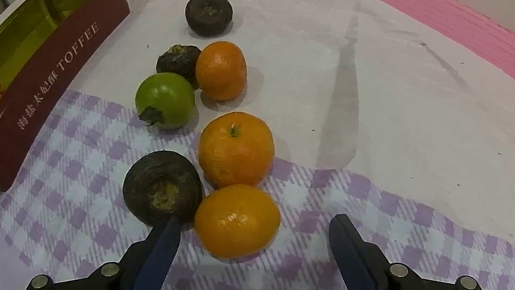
grip width for the orange fruit at [236, 220]: 3.9 centimeters
the green tomato at [163, 100]/the orange fruit at [236, 220] farther from lens: The green tomato
camera-to-dark fruit at [161, 187] distance: 12.1 centimeters
